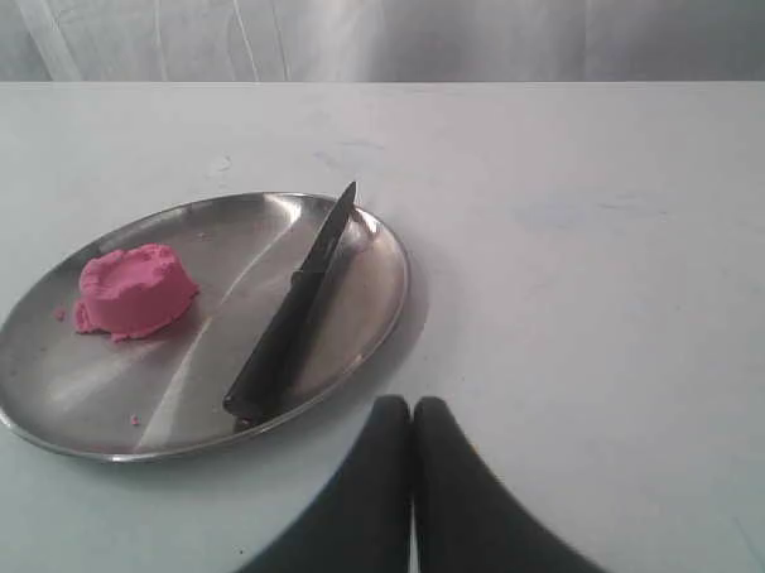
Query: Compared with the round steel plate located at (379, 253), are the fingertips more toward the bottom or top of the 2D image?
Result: The fingertips are closer to the bottom edge than the round steel plate located at (379, 253).
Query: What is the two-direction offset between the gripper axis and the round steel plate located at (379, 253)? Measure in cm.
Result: You'd move 1.2 cm to the left and 7.5 cm down.
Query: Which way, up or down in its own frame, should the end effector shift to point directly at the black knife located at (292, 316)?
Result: To aim directly at the black knife located at (292, 316), the end effector must shift, in its own frame, down.
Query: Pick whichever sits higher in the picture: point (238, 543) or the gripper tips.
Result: In the picture, the gripper tips appear higher than point (238, 543).
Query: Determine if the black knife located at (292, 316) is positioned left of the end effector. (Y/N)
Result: Y
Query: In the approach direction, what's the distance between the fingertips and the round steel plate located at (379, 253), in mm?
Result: 339 mm along the approach axis.
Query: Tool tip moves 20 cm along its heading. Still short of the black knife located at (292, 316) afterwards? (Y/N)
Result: Y
